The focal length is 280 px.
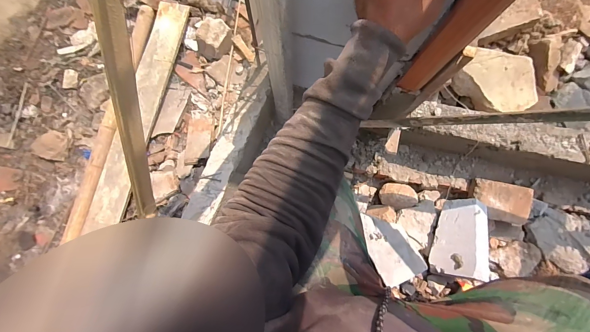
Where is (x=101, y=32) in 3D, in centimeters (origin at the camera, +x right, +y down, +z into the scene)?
(-21.4, -14.8, 30.5)

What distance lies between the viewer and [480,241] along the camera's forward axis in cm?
69.3

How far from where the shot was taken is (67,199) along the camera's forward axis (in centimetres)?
95.1

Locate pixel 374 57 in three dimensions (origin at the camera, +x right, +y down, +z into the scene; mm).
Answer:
(81, -110, 279)

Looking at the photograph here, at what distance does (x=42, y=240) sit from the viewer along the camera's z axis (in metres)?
0.91

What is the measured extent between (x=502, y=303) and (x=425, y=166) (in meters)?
0.43

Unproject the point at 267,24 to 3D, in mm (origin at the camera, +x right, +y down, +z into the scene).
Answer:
(-40, -203, 394)

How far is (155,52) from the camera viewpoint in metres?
1.02

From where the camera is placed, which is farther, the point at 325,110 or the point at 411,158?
the point at 411,158

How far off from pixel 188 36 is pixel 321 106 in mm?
1034

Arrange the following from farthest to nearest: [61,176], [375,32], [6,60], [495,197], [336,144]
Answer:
[6,60]
[61,176]
[495,197]
[336,144]
[375,32]

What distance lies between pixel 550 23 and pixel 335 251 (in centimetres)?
104.9

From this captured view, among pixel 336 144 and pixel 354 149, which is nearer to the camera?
pixel 336 144

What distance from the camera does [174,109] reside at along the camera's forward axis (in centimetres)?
101.1

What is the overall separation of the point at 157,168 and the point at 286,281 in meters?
0.81

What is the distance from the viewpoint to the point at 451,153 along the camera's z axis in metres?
0.80

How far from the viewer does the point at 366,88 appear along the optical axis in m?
0.29

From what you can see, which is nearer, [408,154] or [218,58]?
[408,154]

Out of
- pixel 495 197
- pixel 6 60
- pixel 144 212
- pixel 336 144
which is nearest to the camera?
pixel 336 144

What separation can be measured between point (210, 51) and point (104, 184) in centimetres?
59.3

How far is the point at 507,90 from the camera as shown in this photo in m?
0.79

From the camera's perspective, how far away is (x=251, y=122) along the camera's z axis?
67.6cm

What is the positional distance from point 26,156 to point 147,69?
20.40 inches
